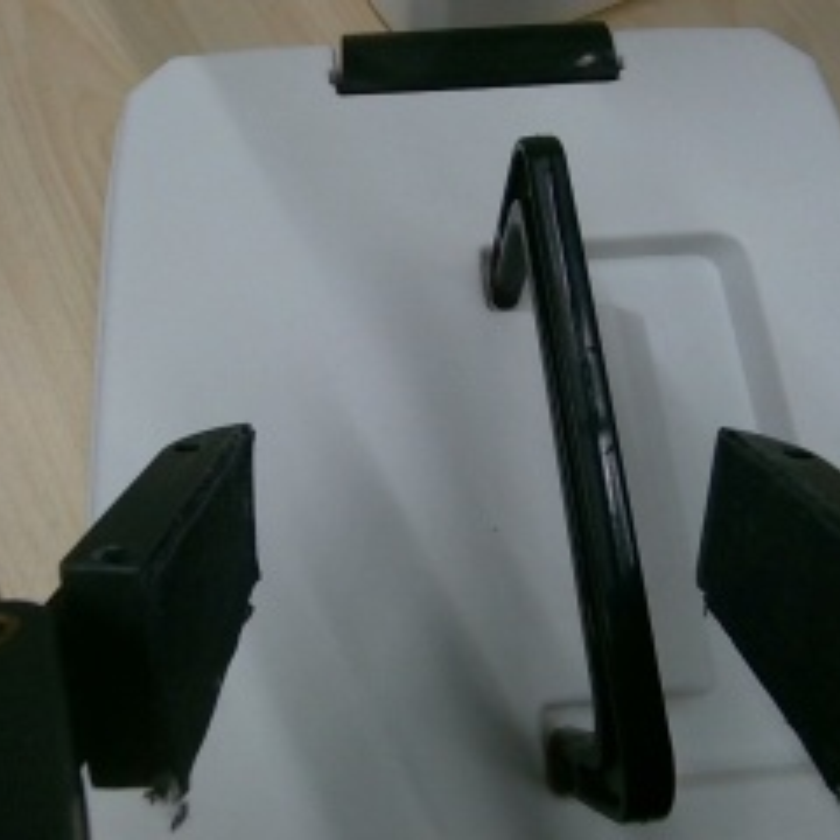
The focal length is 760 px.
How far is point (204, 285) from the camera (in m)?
0.165
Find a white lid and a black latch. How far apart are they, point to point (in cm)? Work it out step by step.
White lid: pixel (330, 351), depth ≈ 16.0 cm
Black latch: pixel (477, 57), depth ≈ 18.4 cm
Gap across the image ≈ 8.1 cm
Depth gap = 18.4 - 16.0 = 2.4 cm
Total distance = √(gap across the image² + depth gap²) = √(8.1² + 2.4²) = 8.4 cm
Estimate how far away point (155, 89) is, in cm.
18.1
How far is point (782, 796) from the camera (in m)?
0.135
